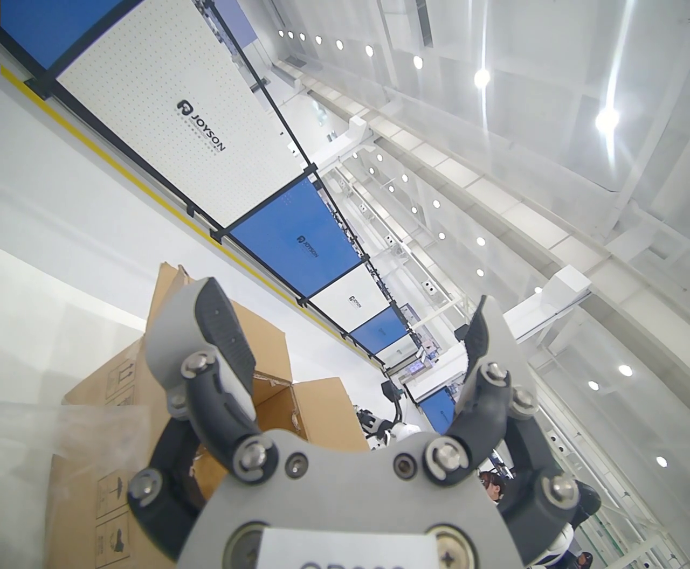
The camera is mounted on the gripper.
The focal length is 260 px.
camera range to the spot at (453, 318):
7614 millimeters
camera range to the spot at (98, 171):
1491 millimeters
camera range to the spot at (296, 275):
3254 millimeters
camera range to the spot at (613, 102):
3388 millimeters
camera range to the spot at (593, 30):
3012 millimeters
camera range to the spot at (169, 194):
2090 millimeters
